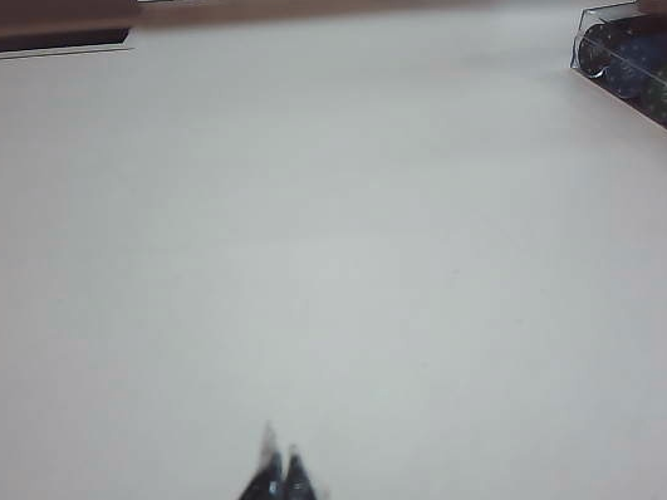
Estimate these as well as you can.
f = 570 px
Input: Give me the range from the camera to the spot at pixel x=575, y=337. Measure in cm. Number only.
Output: 25.5
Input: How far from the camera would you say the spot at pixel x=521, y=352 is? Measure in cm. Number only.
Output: 25.1
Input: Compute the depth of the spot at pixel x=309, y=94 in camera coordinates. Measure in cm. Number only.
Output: 46.6
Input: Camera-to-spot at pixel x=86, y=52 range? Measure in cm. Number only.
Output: 56.9
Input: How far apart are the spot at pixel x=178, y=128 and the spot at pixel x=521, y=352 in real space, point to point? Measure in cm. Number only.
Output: 30.0
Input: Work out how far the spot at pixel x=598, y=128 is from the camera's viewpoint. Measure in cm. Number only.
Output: 39.8
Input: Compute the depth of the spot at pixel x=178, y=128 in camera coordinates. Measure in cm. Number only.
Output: 43.0
